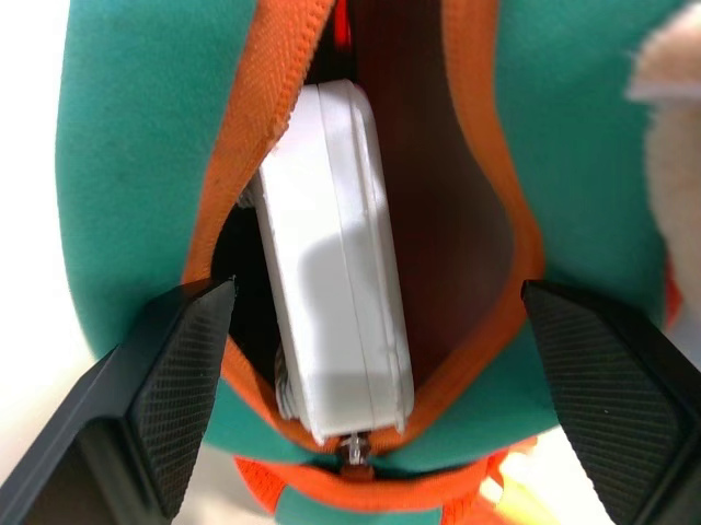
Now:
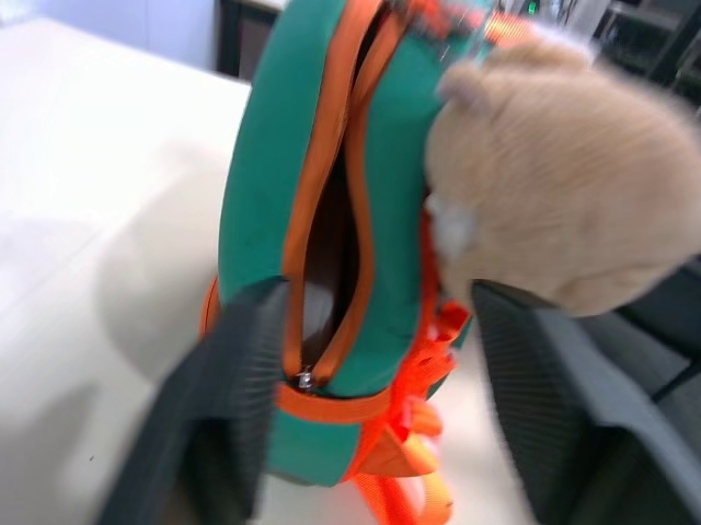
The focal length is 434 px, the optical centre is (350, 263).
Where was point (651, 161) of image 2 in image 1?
out of view
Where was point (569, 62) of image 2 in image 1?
out of view
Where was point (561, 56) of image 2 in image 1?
out of view
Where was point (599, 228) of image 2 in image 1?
out of view
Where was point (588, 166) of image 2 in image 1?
out of view
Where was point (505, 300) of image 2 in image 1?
on the gripper
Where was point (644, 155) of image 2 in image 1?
out of view
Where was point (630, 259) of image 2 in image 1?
out of view
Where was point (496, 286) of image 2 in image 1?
on the gripper
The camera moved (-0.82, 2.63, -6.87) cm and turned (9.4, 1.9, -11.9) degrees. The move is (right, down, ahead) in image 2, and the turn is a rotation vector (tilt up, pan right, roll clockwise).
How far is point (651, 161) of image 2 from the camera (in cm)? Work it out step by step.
Match in image 1: out of view, so can't triangulate
Depth: about 9.6 cm
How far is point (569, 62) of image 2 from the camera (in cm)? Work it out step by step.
Match in image 1: out of view, so can't triangulate
Depth: about 11.3 cm
